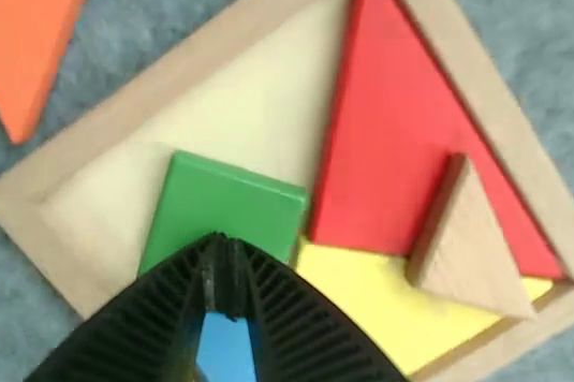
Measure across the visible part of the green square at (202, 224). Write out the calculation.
True size ~ 3.5 cm
Endpoints: (154, 210), (292, 250)
Apparent size = sqrt((292 - 154)**2 + (250 - 210)**2) = 144 px
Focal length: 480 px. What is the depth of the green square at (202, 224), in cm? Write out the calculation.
Distance = focal length * true size / apparent size = 480 * 3.5 / 144 = 11.7 cm
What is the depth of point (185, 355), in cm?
9.6
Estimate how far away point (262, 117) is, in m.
0.117
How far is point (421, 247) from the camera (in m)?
0.116
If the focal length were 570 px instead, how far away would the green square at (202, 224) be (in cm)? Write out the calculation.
Distance = focal length * true size / apparent size = 570 * 3.5 / 144 = 13.9 cm
